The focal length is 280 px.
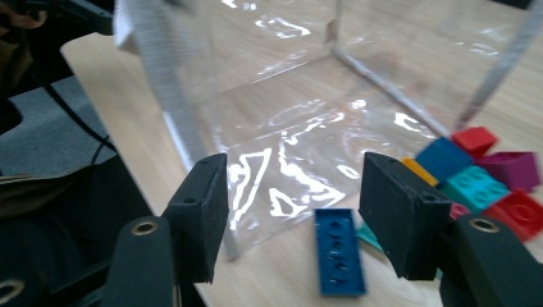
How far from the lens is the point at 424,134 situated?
28.4 cm

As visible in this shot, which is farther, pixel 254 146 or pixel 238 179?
pixel 254 146

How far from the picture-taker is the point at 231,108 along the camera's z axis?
0.326m

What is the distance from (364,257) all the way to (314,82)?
0.218 m

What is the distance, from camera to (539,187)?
240 millimetres

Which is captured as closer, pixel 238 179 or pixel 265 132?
pixel 238 179

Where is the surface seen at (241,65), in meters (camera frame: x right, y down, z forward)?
(-0.041, -0.120, 0.381)

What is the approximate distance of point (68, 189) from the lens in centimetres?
33.2

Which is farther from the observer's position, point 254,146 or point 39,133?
point 39,133

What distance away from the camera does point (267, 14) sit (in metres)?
0.472

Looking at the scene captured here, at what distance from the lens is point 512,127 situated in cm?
28.4

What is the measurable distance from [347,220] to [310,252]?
0.127 ft

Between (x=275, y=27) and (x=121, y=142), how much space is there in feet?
0.958

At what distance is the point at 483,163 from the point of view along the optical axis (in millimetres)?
237

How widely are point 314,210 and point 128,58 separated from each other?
1.181 feet

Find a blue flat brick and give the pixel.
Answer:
[337, 251]

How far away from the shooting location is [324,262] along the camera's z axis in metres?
0.204

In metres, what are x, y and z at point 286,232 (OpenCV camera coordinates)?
(0.012, 0.064, 0.227)
